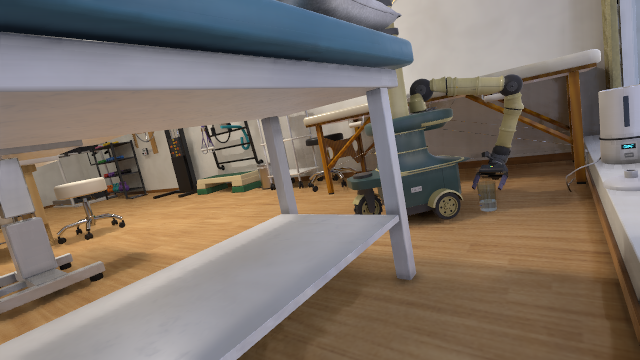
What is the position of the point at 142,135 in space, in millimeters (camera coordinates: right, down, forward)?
(-3119, -782, 5580)

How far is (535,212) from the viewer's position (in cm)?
135.6

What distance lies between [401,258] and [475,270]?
9.02 inches

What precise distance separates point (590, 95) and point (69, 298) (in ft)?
10.154

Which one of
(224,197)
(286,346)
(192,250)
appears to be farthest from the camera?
(224,197)

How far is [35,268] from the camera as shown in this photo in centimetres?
157.1

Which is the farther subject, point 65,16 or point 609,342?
point 609,342

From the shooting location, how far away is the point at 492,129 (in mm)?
2390

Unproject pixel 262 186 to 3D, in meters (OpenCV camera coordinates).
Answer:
(-0.643, 0.073, 3.552)

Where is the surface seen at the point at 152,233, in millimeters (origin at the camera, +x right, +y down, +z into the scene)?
(-1276, 407, 2418)

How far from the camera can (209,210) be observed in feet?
9.580

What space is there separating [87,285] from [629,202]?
7.054ft

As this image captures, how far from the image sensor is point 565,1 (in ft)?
6.527

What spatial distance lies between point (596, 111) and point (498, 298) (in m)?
1.917

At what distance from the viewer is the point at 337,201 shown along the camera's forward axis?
227.9 centimetres

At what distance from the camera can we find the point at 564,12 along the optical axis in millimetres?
2004

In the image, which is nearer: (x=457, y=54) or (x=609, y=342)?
(x=609, y=342)

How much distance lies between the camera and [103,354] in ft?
1.724

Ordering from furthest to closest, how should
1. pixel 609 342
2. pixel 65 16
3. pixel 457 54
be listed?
1. pixel 457 54
2. pixel 609 342
3. pixel 65 16

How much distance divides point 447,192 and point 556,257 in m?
0.537

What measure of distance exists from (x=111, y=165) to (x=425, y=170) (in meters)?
7.117

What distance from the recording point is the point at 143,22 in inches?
13.46
